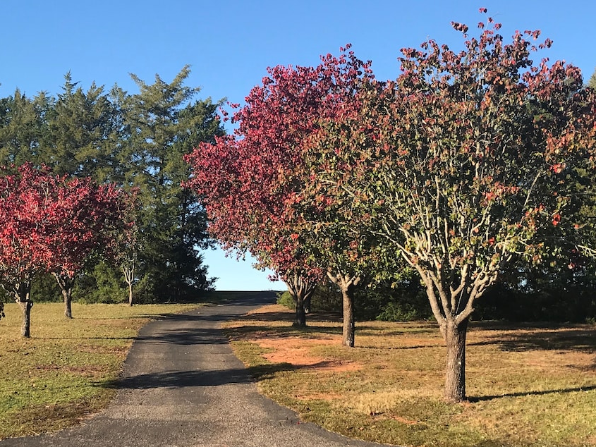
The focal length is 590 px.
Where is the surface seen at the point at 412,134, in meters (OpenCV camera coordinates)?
(2.85, -2.23, 15.25)

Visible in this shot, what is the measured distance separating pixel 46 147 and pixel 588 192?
218 feet

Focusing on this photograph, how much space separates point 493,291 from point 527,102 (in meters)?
28.1

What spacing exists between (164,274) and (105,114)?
95.1 feet

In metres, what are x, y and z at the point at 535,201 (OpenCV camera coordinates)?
(5.65, -0.52, 14.61)

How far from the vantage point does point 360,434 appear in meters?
11.8

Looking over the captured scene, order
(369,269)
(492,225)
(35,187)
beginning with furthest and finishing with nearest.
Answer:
1. (35,187)
2. (369,269)
3. (492,225)

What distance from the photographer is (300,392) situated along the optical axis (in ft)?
53.1

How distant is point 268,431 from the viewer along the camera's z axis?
12.0 metres

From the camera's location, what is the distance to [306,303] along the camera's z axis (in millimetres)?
47158

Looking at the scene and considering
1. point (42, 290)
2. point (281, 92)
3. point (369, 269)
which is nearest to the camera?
point (369, 269)

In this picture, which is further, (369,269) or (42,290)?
(42,290)

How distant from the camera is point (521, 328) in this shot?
37019mm

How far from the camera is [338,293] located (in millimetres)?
46101

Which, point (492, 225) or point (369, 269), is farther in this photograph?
point (369, 269)

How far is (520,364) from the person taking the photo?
2224cm

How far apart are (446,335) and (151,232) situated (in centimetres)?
4643

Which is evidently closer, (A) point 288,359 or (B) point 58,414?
(B) point 58,414

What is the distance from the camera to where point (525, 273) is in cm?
1800

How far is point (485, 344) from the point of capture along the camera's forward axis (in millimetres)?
28942

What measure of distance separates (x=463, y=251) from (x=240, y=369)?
30.9 ft

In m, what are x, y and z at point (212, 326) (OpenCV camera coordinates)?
(-5.12, 6.15, 35.14)

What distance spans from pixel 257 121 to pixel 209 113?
43502 millimetres
